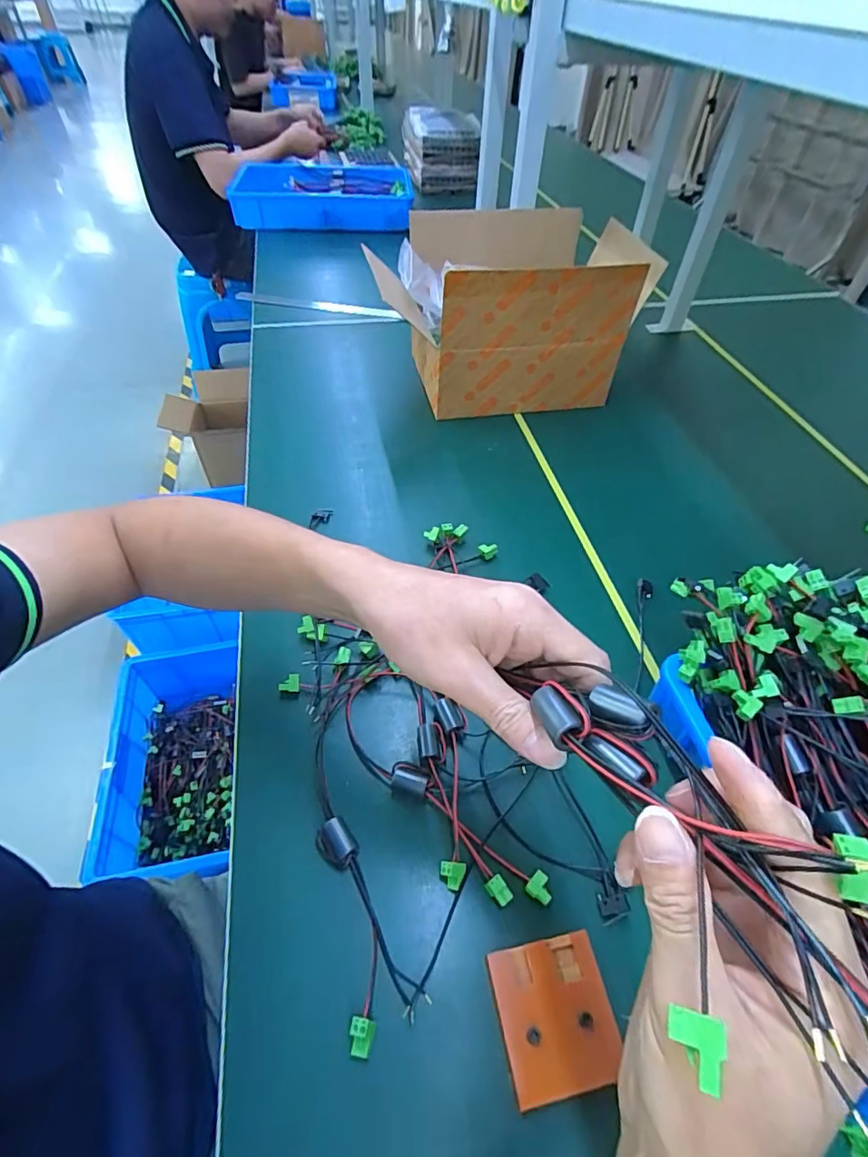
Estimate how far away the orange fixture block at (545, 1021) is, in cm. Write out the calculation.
Opposite edges: (538, 940), (578, 1096)
Real size ≈ 10.4 cm
Size in the image = √((578 − 538)² + (1096 − 940)²) = 161 px
Focal length ≈ 520 px
Depth = focal length × real size / size in the image = 520 × 10.4 / 161 = 33.6 cm
